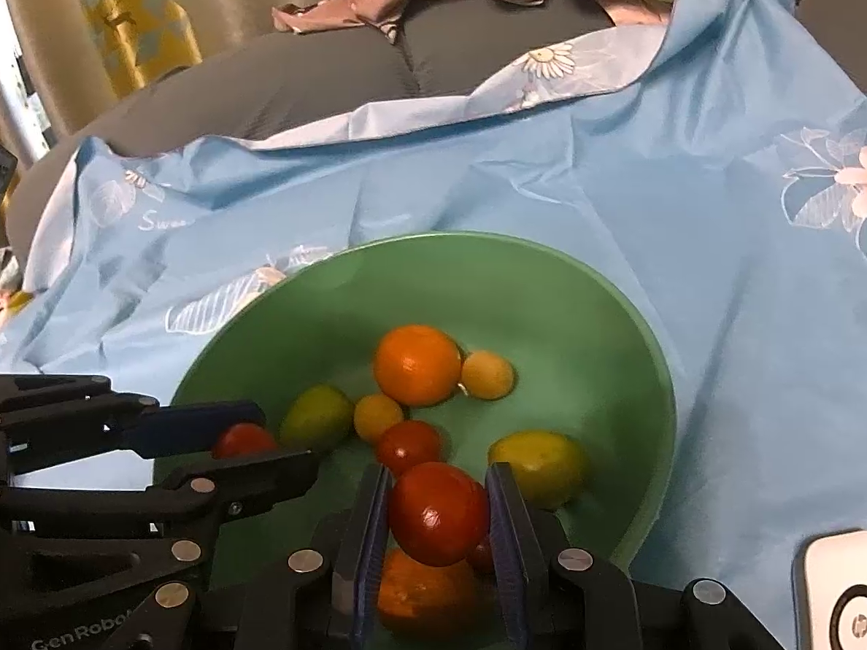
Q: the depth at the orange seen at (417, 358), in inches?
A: It's 9.1 in away.
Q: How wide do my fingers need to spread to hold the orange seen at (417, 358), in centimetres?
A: Somewhere near 4.7 cm.
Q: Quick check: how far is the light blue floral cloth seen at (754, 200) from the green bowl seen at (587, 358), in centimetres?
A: About 31.8 cm, straight-line.
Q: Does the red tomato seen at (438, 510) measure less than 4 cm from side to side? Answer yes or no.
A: yes
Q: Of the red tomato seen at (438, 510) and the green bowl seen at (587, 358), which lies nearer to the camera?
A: The red tomato is in front.
